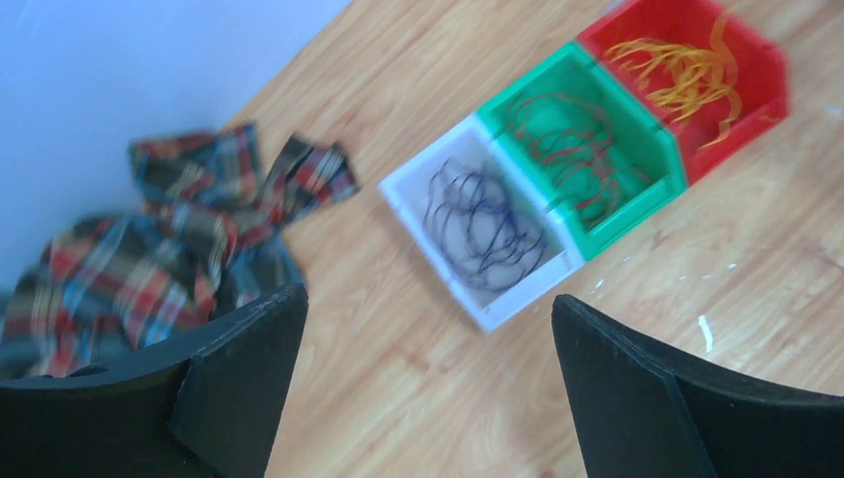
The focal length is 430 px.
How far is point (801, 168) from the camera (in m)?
0.42
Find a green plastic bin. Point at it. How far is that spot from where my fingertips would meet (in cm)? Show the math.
Where the fingertips would meet: pixel (427, 297), depth ≈ 14.9 cm
Green plastic bin: pixel (569, 74), depth ≈ 44.2 cm
Ahead = object depth - fingertip depth = 44.2 - 14.9 = 29.3 cm
Right of the fingertips ≈ 14.6 cm
Down from the fingertips ≈ -19.3 cm
Total distance = √(ahead² + right² + down²) = √(29.3² + 14.6² + (-19.3)²) = 38.0 cm
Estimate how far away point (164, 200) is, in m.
0.54
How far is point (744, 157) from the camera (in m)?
0.44
